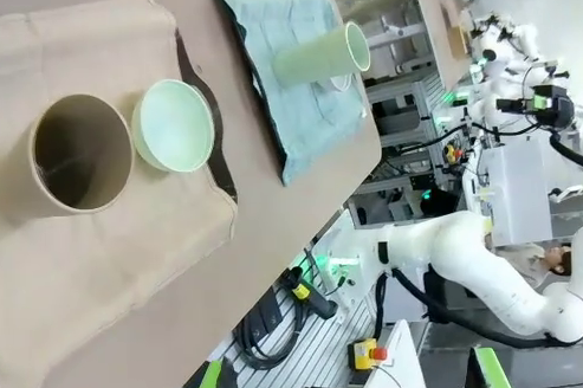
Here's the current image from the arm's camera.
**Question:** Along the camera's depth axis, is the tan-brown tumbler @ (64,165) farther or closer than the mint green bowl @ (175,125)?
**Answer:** closer

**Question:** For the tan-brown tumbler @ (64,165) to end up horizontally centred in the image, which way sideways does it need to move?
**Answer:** right

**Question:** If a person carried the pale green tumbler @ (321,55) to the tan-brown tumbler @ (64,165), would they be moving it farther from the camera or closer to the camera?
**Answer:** closer

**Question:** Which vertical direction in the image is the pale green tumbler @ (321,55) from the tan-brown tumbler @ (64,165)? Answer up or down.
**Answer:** up

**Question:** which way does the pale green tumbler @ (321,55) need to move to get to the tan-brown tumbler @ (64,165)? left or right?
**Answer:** left

